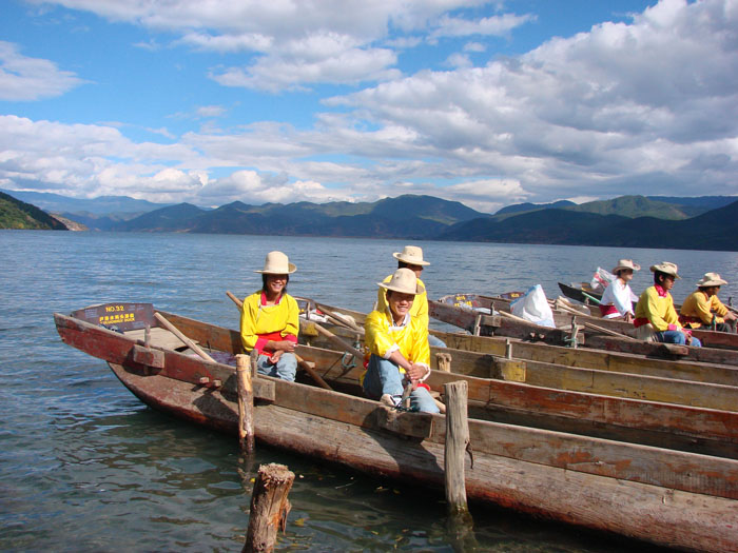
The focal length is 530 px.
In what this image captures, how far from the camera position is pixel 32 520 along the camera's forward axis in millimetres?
5871

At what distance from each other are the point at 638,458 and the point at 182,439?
626 cm

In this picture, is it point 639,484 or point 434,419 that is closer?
point 639,484

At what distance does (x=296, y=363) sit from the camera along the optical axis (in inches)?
322

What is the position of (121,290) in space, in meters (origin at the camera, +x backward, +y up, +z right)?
(-28.12, -0.73, -13.18)

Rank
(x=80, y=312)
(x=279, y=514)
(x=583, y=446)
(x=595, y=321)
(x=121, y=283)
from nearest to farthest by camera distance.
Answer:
(x=279, y=514) → (x=583, y=446) → (x=80, y=312) → (x=595, y=321) → (x=121, y=283)

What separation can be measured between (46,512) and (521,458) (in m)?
5.37

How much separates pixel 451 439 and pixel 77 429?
6452 millimetres

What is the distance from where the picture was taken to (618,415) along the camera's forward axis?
6.28 metres

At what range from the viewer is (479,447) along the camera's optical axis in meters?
5.66

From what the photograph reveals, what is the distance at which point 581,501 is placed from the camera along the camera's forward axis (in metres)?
5.08

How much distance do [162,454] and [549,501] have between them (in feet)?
17.4

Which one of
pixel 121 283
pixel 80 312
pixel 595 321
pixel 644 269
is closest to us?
pixel 80 312

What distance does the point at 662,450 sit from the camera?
4852 mm

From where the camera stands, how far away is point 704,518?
15.0ft

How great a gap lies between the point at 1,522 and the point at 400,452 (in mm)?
4445

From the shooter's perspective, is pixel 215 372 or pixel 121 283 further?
pixel 121 283

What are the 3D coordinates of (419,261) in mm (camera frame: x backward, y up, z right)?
(-7965, 223, 756)

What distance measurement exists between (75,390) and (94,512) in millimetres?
5322

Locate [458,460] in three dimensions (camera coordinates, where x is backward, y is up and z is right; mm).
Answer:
(-5426, -1898, 916)

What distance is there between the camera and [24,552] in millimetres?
5289

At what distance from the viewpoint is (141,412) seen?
30.7 ft
